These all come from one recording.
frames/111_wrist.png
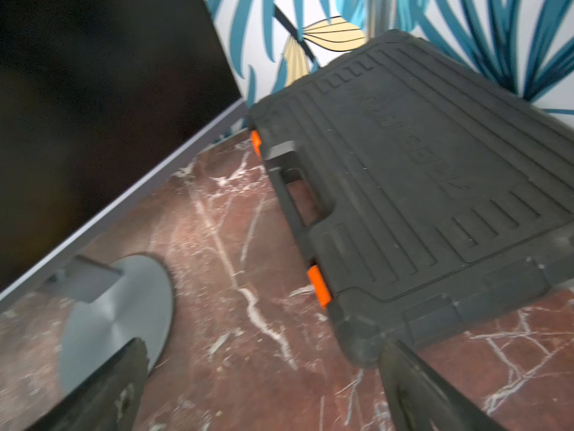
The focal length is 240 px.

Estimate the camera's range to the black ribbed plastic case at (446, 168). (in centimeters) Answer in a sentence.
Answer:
The camera sees the black ribbed plastic case at (446, 168) at a depth of 26 cm.
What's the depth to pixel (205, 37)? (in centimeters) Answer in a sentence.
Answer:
As far as I can tell, pixel (205, 37) is 17 cm from the camera.
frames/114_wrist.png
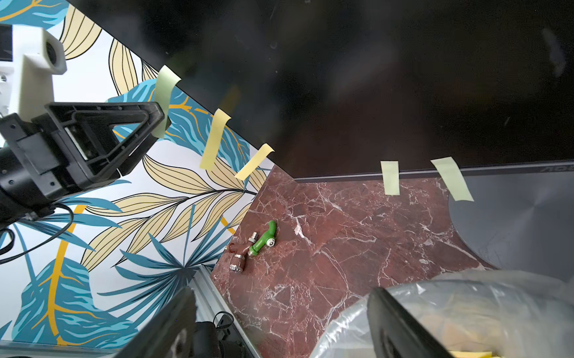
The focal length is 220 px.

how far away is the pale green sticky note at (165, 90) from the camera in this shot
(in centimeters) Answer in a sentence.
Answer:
In this image, the depth of the pale green sticky note at (165, 90) is roughly 24 cm.
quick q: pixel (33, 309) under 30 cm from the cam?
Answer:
no
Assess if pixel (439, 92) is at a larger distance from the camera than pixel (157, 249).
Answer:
no
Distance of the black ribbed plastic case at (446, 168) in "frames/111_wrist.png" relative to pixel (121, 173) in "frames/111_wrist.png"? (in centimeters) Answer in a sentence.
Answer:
The direct distance between pixel (121, 173) in "frames/111_wrist.png" and the black ribbed plastic case at (446, 168) in "frames/111_wrist.png" works out to 30 cm.
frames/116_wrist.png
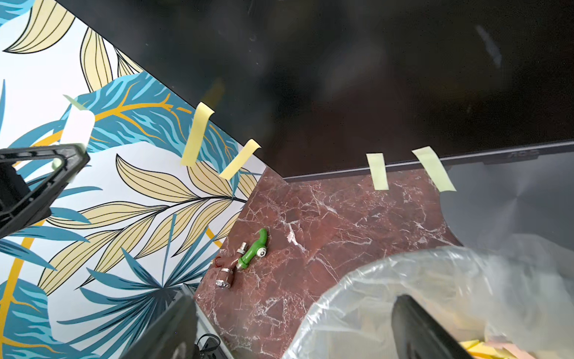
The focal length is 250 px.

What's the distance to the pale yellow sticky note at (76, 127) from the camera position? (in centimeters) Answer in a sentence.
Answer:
The pale yellow sticky note at (76, 127) has a depth from the camera of 21 cm.
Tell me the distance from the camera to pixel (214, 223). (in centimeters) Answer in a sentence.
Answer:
The depth at pixel (214, 223) is 78 cm.
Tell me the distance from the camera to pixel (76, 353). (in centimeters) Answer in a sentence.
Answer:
The distance from the camera to pixel (76, 353) comes out to 62 cm.
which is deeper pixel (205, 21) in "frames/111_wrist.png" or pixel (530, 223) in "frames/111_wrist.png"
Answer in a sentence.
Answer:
As for pixel (205, 21) in "frames/111_wrist.png" and pixel (530, 223) in "frames/111_wrist.png", the farther away is pixel (530, 223) in "frames/111_wrist.png".
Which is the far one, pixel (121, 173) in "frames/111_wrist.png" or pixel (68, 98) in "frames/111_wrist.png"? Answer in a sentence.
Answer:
When pixel (121, 173) in "frames/111_wrist.png" and pixel (68, 98) in "frames/111_wrist.png" are compared by camera distance, the farther is pixel (121, 173) in "frames/111_wrist.png".
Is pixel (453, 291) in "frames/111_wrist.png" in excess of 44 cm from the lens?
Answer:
no
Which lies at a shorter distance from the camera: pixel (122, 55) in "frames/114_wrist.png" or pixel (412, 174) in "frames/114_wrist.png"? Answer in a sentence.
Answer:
Looking at pixel (122, 55) in "frames/114_wrist.png" and pixel (412, 174) in "frames/114_wrist.png", the camera sits closer to pixel (412, 174) in "frames/114_wrist.png".
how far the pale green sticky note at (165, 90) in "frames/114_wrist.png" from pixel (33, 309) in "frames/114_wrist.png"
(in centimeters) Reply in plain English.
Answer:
Straight-line distance, the pale green sticky note at (165, 90) in "frames/114_wrist.png" to pixel (33, 309) in "frames/114_wrist.png": 63 cm.
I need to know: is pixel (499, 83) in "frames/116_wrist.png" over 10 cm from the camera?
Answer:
yes
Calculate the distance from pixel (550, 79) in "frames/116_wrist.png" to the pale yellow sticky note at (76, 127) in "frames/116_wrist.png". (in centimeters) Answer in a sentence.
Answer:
The Euclidean distance from pixel (550, 79) in "frames/116_wrist.png" to the pale yellow sticky note at (76, 127) in "frames/116_wrist.png" measures 37 cm.
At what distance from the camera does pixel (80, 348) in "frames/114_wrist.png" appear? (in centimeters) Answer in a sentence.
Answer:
As far as I can tell, pixel (80, 348) in "frames/114_wrist.png" is 58 cm from the camera.
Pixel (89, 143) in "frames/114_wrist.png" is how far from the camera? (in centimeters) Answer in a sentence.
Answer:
Measured from the camera, pixel (89, 143) in "frames/114_wrist.png" is 19 cm away.
